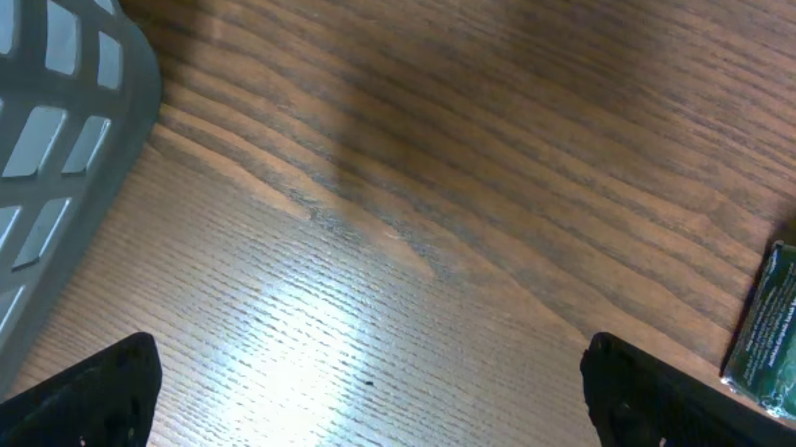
**Question:** Should you shift left or right to be lined up with the dark green ointment box @ (761, 365)?
**Answer:** right

**Question:** camera view, up or down, to get the fingers pointed at the dark green ointment box @ (761, 365)
**Answer:** down

**Question:** What forward distance along the approach axis separates the fingertips from the dark green ointment box @ (761, 365)? Answer in inches. No need to be exact. Just the number.
**Answer:** 2

